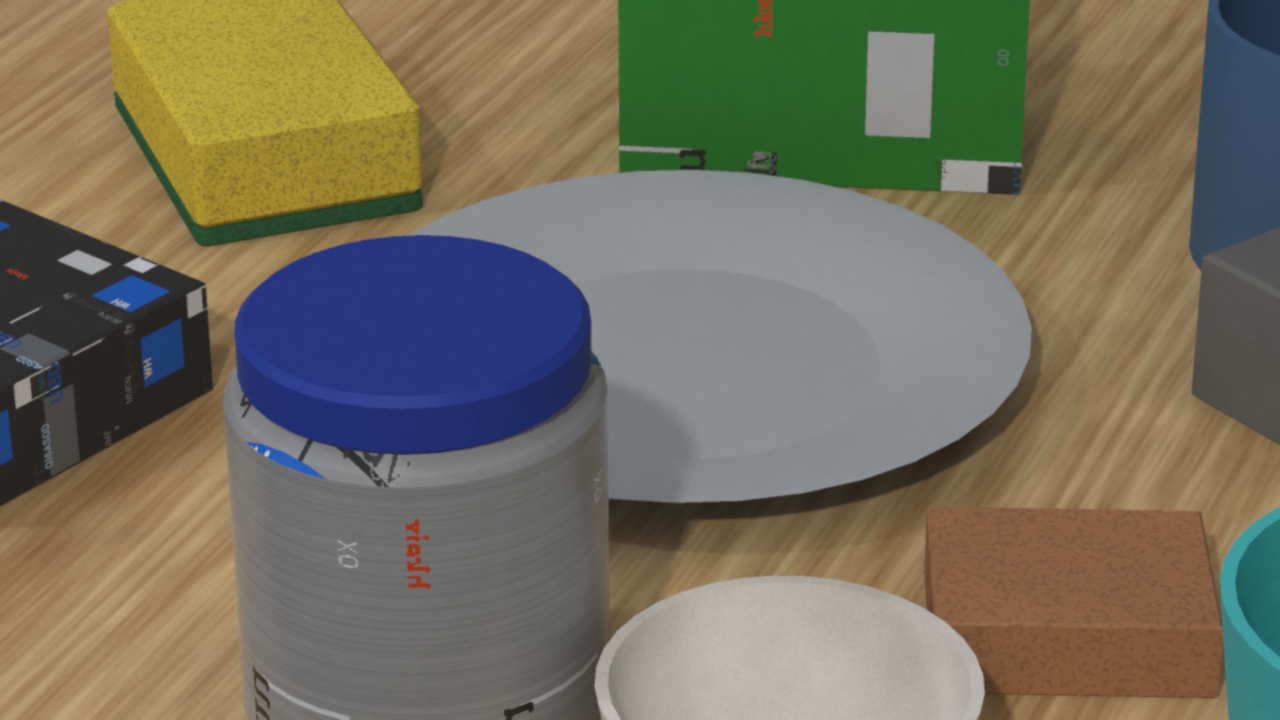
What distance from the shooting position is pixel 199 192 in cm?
108.6

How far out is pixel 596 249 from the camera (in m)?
1.076

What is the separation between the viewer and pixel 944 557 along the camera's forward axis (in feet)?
2.959

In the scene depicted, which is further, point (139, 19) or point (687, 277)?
point (139, 19)

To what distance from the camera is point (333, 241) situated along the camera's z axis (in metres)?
1.099

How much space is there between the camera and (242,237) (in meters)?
1.098

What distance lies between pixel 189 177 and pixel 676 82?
0.152 metres

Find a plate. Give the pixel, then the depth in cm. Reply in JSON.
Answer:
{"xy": [767, 326], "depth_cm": 104.3}

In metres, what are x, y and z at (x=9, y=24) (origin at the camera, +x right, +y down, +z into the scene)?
(-0.216, -0.115, 1.242)

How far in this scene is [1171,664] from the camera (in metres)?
0.880

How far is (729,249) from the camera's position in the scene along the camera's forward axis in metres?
1.078

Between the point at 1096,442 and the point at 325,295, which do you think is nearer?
the point at 325,295

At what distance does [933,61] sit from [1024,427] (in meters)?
0.153

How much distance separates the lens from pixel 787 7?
110.2 cm

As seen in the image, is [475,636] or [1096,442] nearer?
[475,636]

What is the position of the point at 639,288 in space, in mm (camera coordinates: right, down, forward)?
(0, -21, 1063)

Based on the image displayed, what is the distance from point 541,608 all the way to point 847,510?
0.156m

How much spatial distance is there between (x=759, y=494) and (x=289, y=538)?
0.537ft

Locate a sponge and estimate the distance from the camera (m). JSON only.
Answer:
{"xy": [264, 114], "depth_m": 1.093}
